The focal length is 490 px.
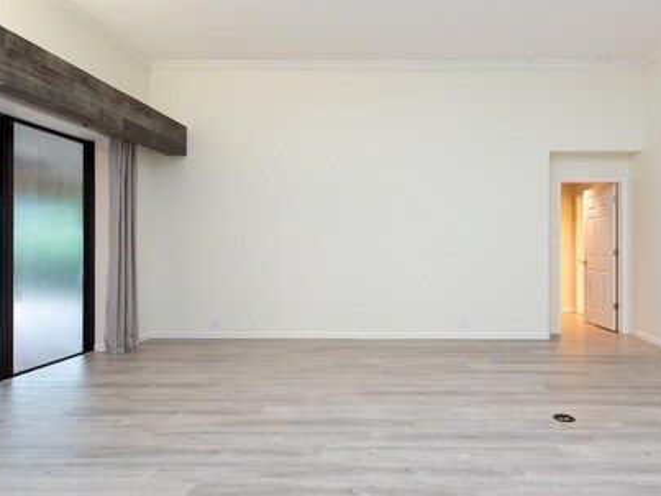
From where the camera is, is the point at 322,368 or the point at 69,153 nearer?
the point at 322,368

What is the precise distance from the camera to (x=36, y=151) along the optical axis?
522 cm

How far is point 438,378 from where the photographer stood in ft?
14.0

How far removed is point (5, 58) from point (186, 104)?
287 cm

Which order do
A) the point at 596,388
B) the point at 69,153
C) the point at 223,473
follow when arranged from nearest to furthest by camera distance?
the point at 223,473, the point at 596,388, the point at 69,153

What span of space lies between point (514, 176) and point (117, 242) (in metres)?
4.69

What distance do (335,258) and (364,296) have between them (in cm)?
61

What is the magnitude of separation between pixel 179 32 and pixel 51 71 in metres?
1.68

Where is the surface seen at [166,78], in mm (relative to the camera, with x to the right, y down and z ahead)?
(-2009, -2145, 6583)

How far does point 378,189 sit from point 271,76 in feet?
6.42

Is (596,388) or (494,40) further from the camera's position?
(494,40)

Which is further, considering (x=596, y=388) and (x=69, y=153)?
(x=69, y=153)

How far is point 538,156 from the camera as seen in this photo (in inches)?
232

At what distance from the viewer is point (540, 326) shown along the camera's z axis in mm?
5849

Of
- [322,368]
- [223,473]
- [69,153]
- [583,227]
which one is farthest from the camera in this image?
[583,227]

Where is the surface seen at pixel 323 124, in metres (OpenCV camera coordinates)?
(-0.05, -1.57, 6.29)

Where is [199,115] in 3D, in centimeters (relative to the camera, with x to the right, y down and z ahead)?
(-160, -167, 653)

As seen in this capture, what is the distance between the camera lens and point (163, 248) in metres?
6.58

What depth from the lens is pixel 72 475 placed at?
2.72 metres

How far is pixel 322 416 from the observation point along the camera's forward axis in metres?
3.41

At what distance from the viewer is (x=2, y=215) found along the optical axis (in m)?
4.76

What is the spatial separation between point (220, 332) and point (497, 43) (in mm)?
4794

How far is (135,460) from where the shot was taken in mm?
2851
